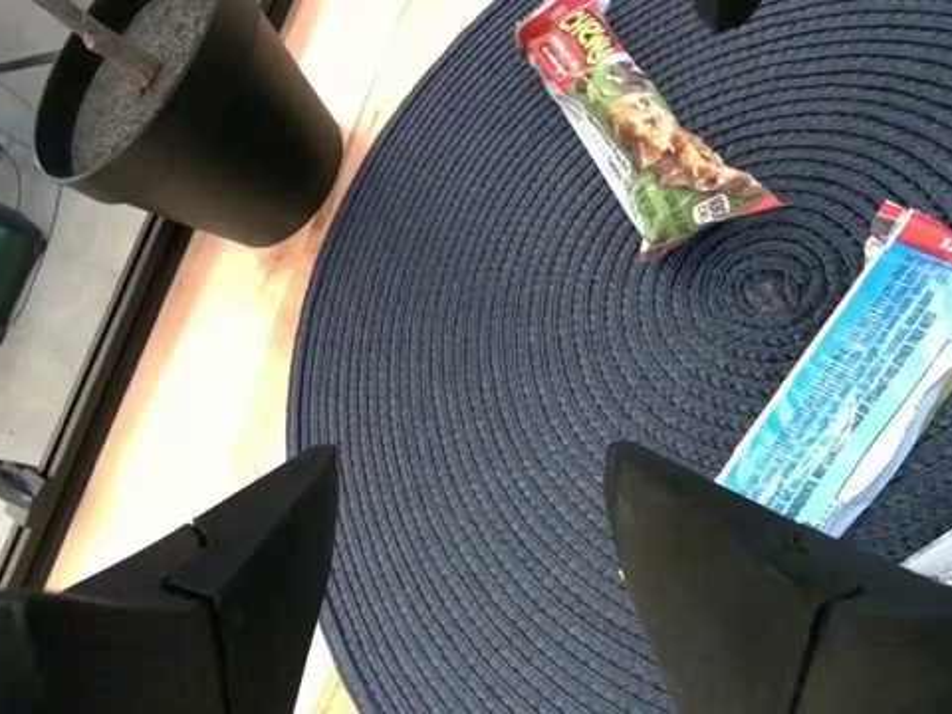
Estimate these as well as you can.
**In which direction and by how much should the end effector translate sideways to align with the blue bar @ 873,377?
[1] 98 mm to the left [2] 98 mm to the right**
2

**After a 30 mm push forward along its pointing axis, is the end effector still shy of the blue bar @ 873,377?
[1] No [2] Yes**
2

